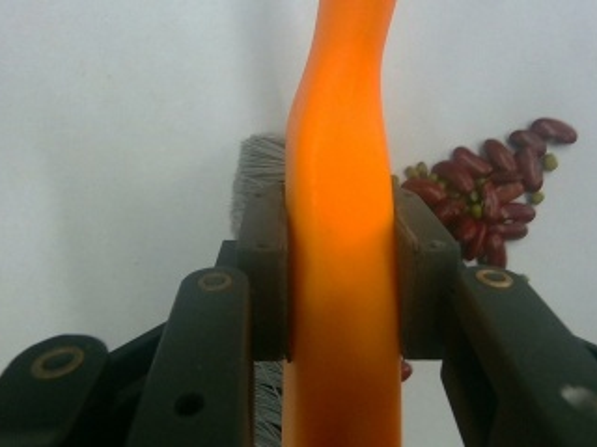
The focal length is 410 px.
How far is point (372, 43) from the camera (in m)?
0.093
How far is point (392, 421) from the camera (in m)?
0.081
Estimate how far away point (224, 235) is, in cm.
14.6
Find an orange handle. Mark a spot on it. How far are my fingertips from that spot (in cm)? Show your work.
Where the fingertips would meet: pixel (331, 246), depth: about 11.2 cm
Orange handle: pixel (342, 406), depth: about 7.9 cm
Forward = object depth - fingertip depth = 7.9 - 11.2 = -3.3 cm
Right of the fingertips: about 0.0 cm
Down from the fingertips: about 2.9 cm
Distance = sqrt(forward^2 + right^2 + down^2) = sqrt((-3.3)^2 + 0.0^2 + 2.9^2) = 4.4 cm
